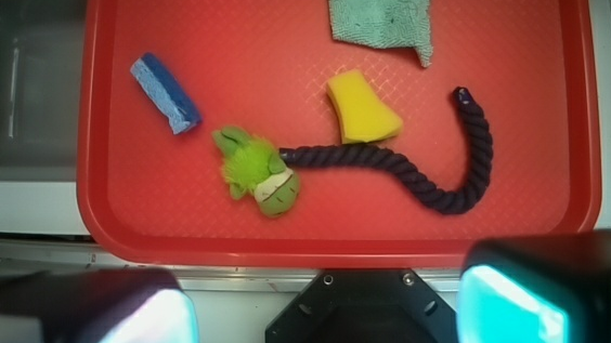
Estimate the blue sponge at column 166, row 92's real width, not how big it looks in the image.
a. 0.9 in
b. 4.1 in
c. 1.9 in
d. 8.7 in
a.

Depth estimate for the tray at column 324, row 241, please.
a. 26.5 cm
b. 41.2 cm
a.

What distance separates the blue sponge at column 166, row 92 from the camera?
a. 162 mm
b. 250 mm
b.

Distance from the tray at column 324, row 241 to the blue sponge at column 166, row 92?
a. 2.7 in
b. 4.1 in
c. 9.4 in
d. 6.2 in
d.

